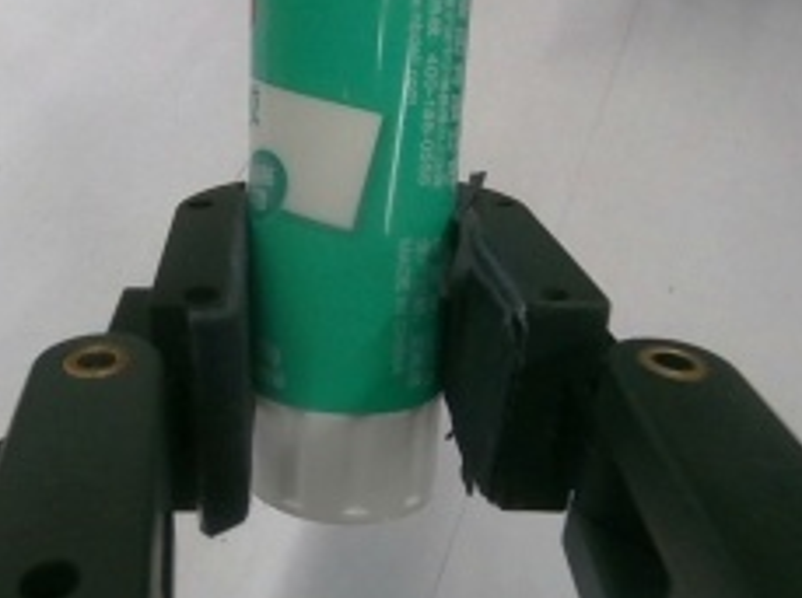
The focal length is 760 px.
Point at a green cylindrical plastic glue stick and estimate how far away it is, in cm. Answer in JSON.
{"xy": [358, 166], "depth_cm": 8.8}
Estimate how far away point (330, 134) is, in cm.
8.8
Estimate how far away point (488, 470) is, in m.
0.09
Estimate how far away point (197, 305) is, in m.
0.08
